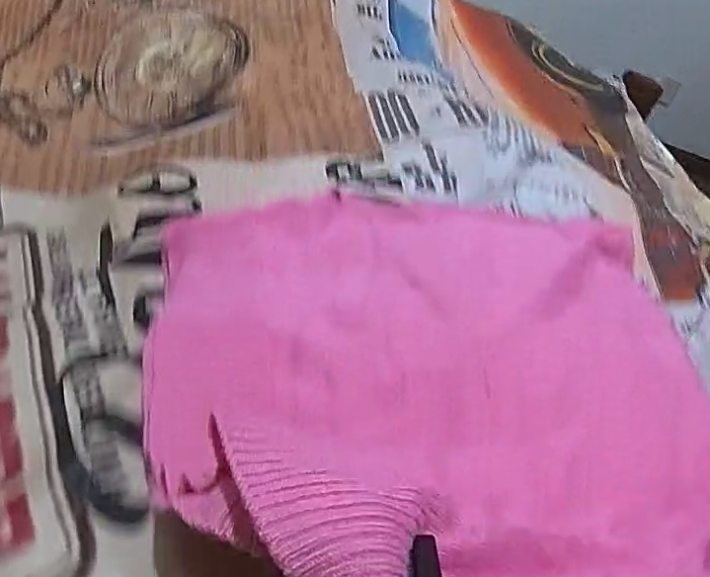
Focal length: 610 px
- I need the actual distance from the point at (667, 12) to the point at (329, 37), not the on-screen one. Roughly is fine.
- roughly 136 cm
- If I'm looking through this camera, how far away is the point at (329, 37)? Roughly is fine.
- roughly 53 cm
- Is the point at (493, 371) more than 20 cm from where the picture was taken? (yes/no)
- yes
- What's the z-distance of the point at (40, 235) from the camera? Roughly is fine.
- roughly 36 cm
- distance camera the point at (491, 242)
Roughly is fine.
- roughly 31 cm
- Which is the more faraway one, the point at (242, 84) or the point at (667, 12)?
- the point at (667, 12)
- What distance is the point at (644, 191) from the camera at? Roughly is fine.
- roughly 52 cm
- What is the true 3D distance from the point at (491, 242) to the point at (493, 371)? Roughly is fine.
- roughly 9 cm
